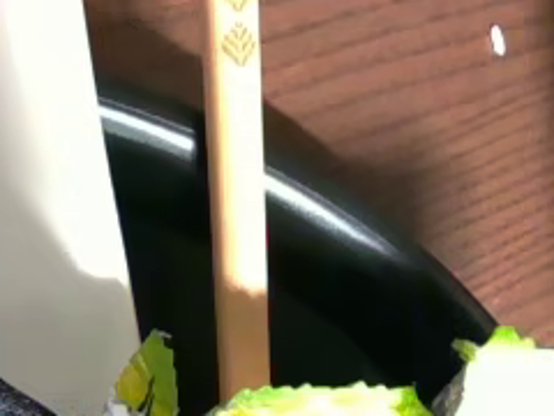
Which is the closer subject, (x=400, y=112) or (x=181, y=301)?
(x=181, y=301)

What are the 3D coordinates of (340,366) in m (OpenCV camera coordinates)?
(0.011, 0.029, 0.141)

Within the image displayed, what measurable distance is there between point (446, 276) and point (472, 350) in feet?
0.112

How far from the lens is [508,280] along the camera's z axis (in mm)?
180

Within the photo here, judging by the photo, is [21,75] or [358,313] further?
[358,313]

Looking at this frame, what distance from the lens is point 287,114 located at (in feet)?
0.470

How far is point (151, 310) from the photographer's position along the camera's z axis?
120 mm

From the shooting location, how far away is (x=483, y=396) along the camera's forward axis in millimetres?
98

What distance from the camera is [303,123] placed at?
0.477ft

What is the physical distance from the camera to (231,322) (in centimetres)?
10.5

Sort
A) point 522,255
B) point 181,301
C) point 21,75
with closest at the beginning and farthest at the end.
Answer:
point 21,75 < point 181,301 < point 522,255

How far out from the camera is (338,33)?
0.149 m

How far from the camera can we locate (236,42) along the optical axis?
0.318 ft

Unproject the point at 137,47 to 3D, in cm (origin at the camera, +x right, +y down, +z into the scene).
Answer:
(-2.4, -2.7, 12.6)

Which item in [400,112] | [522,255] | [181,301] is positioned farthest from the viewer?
[522,255]

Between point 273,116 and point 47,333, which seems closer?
point 47,333

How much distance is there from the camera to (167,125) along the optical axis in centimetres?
10.3

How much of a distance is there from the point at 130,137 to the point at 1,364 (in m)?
0.035

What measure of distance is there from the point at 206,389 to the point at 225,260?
0.031 m

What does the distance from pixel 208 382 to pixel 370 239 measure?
0.117 feet

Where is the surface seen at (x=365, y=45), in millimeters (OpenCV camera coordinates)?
(17, -32, 153)

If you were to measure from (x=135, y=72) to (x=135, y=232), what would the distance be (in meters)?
0.029
